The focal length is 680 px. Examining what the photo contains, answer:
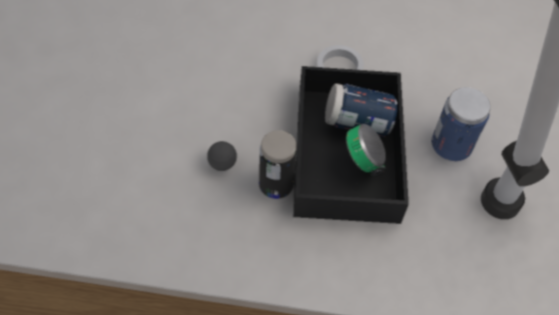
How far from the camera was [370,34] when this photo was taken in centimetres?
151.2

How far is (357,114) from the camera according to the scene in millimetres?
1286

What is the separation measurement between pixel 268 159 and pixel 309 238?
0.17 m

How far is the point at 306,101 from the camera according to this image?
140.1 centimetres

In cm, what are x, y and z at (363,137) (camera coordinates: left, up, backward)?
(-15.2, 3.6, -122.4)

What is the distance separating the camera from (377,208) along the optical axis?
121.5 cm

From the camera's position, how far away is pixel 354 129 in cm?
124.2

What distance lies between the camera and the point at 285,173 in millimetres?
1203

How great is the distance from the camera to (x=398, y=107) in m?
1.32

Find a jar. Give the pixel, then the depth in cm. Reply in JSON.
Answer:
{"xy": [360, 109], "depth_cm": 128.4}

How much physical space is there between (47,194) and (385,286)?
2.088 feet

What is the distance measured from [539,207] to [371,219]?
1.072ft

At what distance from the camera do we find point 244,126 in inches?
53.76

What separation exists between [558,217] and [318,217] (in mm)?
453

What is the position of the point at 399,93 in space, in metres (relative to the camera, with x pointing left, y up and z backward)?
(-0.236, 0.125, -1.329)
